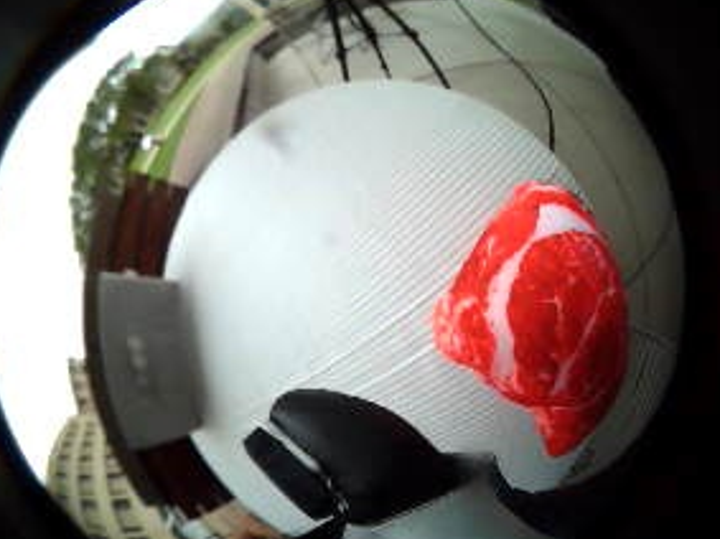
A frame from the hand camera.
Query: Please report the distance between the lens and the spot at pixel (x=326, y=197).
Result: 17.6 cm
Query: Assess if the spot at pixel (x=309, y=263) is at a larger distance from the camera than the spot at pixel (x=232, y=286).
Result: nope
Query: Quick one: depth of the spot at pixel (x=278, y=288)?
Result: 18.5 cm
